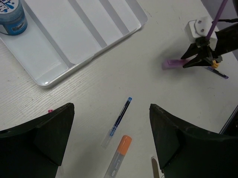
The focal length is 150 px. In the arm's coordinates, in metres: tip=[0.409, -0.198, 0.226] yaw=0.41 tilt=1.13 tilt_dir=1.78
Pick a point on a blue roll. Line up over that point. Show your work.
Blue roll: pixel (13, 16)
Going straight down, the gripper lands at: (79, 114)
Gap right in the image ≈ -0.138 m
Gap up in the image ≈ 0.171 m
Image right, in the arm's axes = (cos(yaw), sin(yaw)) = (cos(0.41), sin(0.41)) = (0.917, 0.399)
Image up, in the arm's axes = (-sin(yaw), cos(yaw)) = (-0.399, 0.917)
Move = gap right × image right + gap up × image up = -0.138 × (0.917, 0.399) + 0.171 × (-0.399, 0.917) = (-0.195, 0.102) m
New position = tip + move = (0.409, -0.198) + (-0.195, 0.102) = (0.214, -0.096) m
Length of the move = √((-0.195)² + 0.102²) = 0.220 m
Lined up to begin with (within 0.02 m)? 0.220 ≥ 0.02, so no
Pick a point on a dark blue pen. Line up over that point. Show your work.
Dark blue pen: pixel (119, 120)
Going straight down, the gripper lands at: (79, 114)
Gap right in the image ≈ 0.098 m
Gap up in the image ≈ -0.014 m
Image right, in the arm's axes = (cos(yaw), sin(yaw)) = (cos(0.41), sin(0.41)) = (0.917, 0.399)
Image up, in the arm's axes = (-sin(yaw), cos(yaw)) = (-0.399, 0.917)
Move = gap right × image right + gap up × image up = 0.098 × (0.917, 0.399) + (-0.014) × (-0.399, 0.917) = (0.095, 0.026) m
New position = tip + move = (0.409, -0.198) + (0.095, 0.026) = (0.504, -0.172) m
Length of the move = √(0.095² + 0.026²) = 0.098 m
Lined up to begin with (within 0.02 m)? 0.098 ≥ 0.02, so no
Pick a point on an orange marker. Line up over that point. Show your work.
Orange marker: pixel (119, 157)
Going straight down, the gripper lands at: (79, 114)
Gap right in the image ≈ 0.101 m
Gap up in the image ≈ -0.105 m
Image right, in the arm's axes = (cos(yaw), sin(yaw)) = (cos(0.41), sin(0.41)) = (0.917, 0.399)
Image up, in the arm's axes = (-sin(yaw), cos(yaw)) = (-0.399, 0.917)
Move = gap right × image right + gap up × image up = 0.101 × (0.917, 0.399) + (-0.105) × (-0.399, 0.917) = (0.135, -0.056) m
New position = tip + move = (0.409, -0.198) + (0.135, -0.056) = (0.544, -0.254) m
Length of the move = √(0.135² + (-0.056)²) = 0.146 m
Lined up to begin with (within 0.02 m)? 0.146 ≥ 0.02, so no
